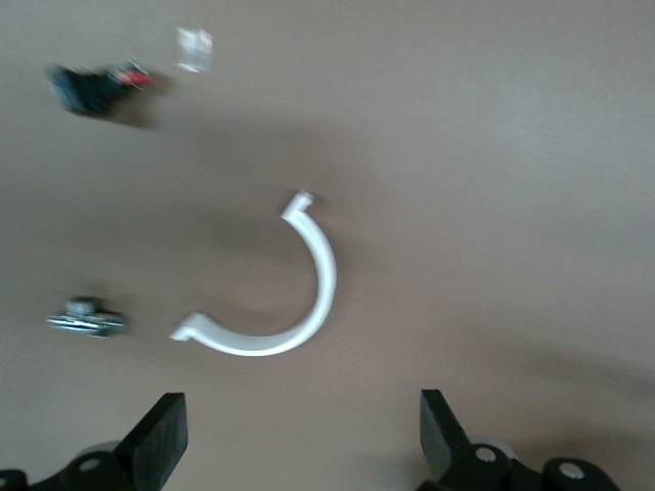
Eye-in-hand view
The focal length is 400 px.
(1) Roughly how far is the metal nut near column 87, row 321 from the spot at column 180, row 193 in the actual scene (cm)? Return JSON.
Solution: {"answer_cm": 17.0}
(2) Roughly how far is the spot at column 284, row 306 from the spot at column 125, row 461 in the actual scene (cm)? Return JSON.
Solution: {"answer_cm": 28.1}
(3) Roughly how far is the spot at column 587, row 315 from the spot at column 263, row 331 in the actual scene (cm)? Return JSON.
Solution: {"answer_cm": 31.3}
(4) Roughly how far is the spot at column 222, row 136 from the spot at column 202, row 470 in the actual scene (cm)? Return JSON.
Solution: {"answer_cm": 39.0}
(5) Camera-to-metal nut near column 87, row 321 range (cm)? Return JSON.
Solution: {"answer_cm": 40.1}
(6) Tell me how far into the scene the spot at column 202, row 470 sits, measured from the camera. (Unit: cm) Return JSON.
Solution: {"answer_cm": 47.2}
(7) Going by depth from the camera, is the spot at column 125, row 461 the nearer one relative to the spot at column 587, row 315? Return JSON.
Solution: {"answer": true}
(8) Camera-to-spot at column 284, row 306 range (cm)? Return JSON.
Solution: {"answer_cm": 39.2}
